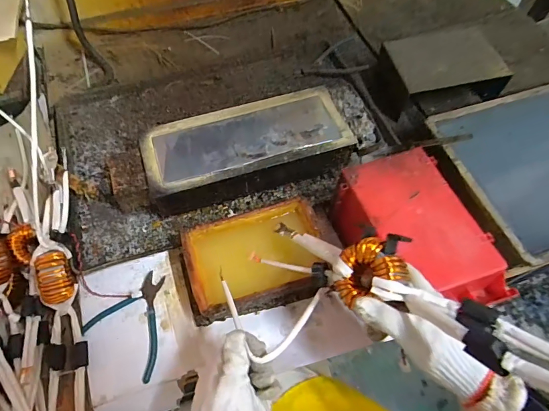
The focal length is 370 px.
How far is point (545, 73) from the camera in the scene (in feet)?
3.15

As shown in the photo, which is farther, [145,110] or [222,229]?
[145,110]

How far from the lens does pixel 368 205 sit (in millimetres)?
527

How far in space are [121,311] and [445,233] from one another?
1.550ft

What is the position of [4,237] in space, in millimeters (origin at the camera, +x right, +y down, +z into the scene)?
(-414, 50, 549)

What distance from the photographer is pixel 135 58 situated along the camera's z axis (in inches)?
33.73

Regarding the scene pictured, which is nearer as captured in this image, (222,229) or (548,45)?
(222,229)

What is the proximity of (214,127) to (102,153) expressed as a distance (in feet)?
0.78

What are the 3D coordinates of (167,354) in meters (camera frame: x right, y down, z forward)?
(-0.153, 0.212, 0.523)

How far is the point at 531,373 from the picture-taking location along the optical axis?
27.5 cm

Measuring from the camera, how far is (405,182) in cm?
55.0

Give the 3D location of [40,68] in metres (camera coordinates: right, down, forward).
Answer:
(-0.536, -0.314, 0.825)

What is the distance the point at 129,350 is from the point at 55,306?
0.12 m

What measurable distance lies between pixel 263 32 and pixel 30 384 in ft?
2.81

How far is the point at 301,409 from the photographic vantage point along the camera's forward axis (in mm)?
518

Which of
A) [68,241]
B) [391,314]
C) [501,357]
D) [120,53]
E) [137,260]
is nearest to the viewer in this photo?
[501,357]

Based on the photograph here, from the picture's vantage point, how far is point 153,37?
0.90 metres

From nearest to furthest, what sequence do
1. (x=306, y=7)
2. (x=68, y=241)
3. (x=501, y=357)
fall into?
1. (x=501, y=357)
2. (x=68, y=241)
3. (x=306, y=7)

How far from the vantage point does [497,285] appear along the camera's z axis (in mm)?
512

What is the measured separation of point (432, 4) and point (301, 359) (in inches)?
38.67

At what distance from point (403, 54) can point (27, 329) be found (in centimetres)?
82.2

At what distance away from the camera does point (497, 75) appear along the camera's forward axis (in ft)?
2.48

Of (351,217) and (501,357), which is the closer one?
(501,357)
